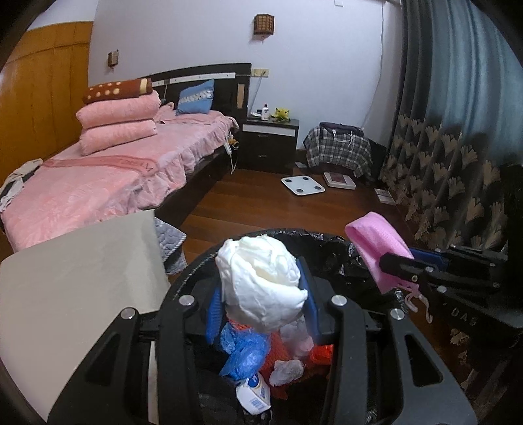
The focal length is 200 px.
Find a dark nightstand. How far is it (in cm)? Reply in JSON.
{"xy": [269, 144], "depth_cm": 166.0}
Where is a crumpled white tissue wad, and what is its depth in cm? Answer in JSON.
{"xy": [261, 281], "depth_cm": 8.2}
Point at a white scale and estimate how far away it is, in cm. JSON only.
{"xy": [302, 185], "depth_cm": 161.9}
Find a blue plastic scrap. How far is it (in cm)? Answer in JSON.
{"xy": [243, 353], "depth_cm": 25.7}
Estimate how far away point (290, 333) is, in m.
0.291
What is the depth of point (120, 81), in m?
0.859
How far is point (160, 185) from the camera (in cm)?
87.1
